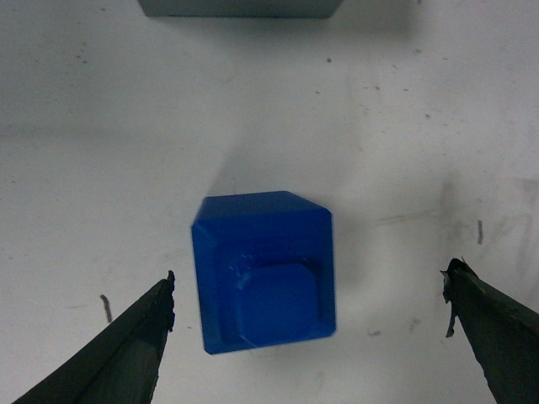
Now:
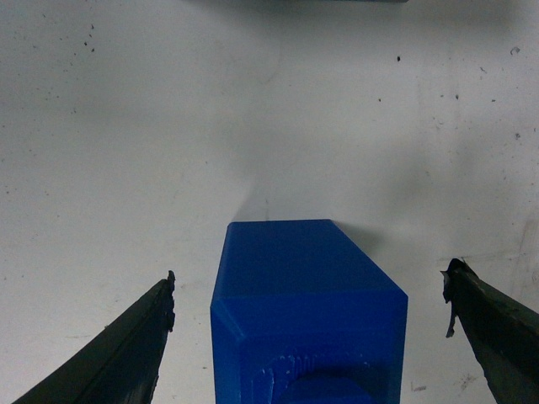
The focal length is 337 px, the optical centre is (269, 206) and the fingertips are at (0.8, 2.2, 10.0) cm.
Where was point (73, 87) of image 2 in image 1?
[69, 92]
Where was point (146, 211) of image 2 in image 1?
[133, 192]
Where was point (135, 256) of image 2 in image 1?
[125, 231]
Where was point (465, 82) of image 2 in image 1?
[382, 76]
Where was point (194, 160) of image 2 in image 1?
[171, 147]
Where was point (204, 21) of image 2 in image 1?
[174, 36]
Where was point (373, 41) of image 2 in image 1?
[308, 48]
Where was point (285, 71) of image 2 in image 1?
[240, 72]
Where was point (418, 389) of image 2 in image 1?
[373, 334]
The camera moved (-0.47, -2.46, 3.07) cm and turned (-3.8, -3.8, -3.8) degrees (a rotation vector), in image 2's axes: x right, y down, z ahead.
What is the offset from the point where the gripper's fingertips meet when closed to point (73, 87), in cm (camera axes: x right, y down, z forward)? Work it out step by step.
Same point in image 1: (69, 92)
Lens distortion: small
Without the rotation = (69, 92) rotated by (3.8, 3.8, 3.8) degrees = (102, 59)
Parallax in x = 102 - 73 = 29 px
Pixels from centre = 102 - 269 = -167 px
Depth = (focal length × move right - pixels from centre × move ahead) / parallax = (337 × (-0.47) - (-167) × 3.07) / 29 = (-158.39 - (-512.69)) / 29 = 354.3 / 29 = 12.2 cm
Right of the camera = (x - centre x) × depth / focal length = (73 - 269) × 12.2 / 337 = -7.1 cm
Down from the camera = (y - centre y) × depth / focal length = (87 - 206) × 12.2 / 337 = -4.3 cm
Offset = (right, down, depth) - fingertips = (-7.1, -4.3, 12.2) - (0.8, 2.2, 10.0) = (-7.9, -6.5, 2.2) cm
Between the fingers? no
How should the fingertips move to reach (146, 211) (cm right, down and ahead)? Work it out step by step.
Same point in image 1: (133, 192)
Lens distortion: small
Without the rotation = (133, 192) rotated by (3.8, 3.8, 3.8) degrees = (160, 162)
Parallax in y = 162 - 211 = -49 px
Pixels from centre = 162 - 206 = -44 px
Depth = (focal length × move down - pixels from centre × move ahead) / parallax = (337 × (-2.46) - (-44) × 3.07) / (-49) = (-829.02 - (-135.08)) / (-49) = -693.94 / (-49) = 14.2 cm
Right of the camera = (x - centre x) × depth / focal length = (146 - 269) × 14.2 / 337 = -5.2 cm
Down from the camera = (y - centre y) × depth / focal length = (211 - 206) × 14.2 / 337 = 0.2 cm
Offset = (right, down, depth) - fingertips = (-5.2, 0.2, 14.2) - (0.8, 2.2, 10.0) = (-6.0, -2.0, 4.2) cm
Between the fingers? no
